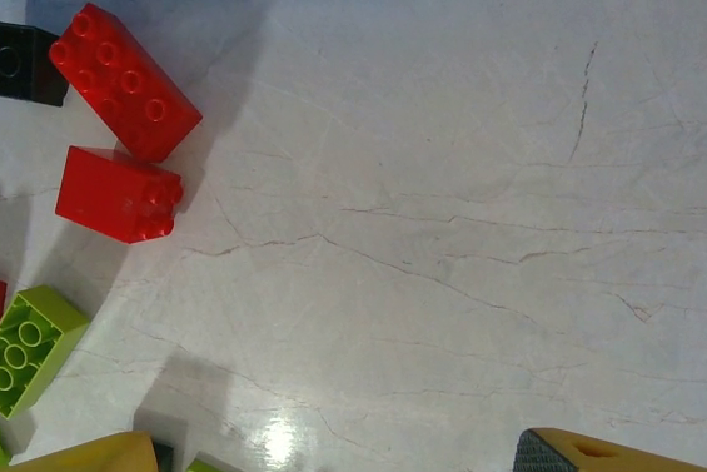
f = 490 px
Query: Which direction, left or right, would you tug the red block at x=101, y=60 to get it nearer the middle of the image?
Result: right
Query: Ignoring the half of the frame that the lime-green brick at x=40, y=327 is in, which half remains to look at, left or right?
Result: right
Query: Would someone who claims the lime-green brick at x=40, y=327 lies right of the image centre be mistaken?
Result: yes
